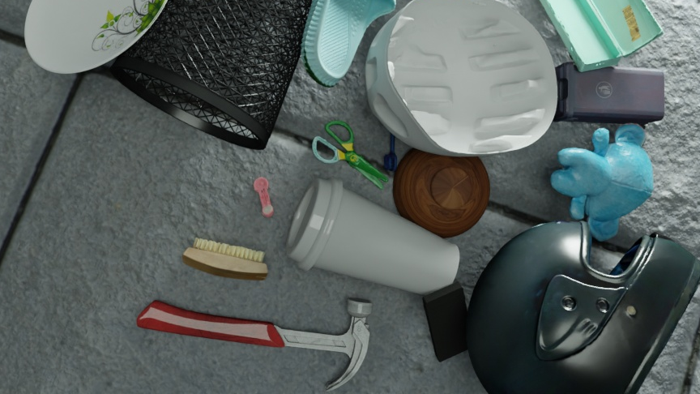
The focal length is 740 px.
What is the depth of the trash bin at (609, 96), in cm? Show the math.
Edge pixels: (557, 91), (664, 96)
True size across the line of sight ≈ 16.2 cm
Size in the image = √((664 − 557)² + (96 − 91)²) = 107 px
Depth = focal length × true size / size in the image = 740 × 16.2 / 107 = 112.0 cm
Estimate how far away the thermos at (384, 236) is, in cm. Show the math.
Edge pixels: (292, 219), (460, 254)
True size across the line of sight ≈ 23.7 cm
Size in the image = √((460 − 292)² + (254 − 219)²) = 172 px
Depth = focal length × true size / size in the image = 740 × 23.7 / 172 = 102.0 cm
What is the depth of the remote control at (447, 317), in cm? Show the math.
Edge pixels: (441, 288), (456, 354)
True size across the line of sight ≈ 9.5 cm
Size in the image = √((456 − 441)² + (354 − 288)²) = 68 px
Depth = focal length × true size / size in the image = 740 × 9.5 / 68 = 103.4 cm
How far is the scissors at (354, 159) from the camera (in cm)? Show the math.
Edge pixels: (311, 142), (388, 178)
True size across the line of sight ≈ 12.3 cm
Size in the image = √((388 − 311)² + (178 − 142)²) = 85 px
Depth = focal length × true size / size in the image = 740 × 12.3 / 85 = 107.1 cm
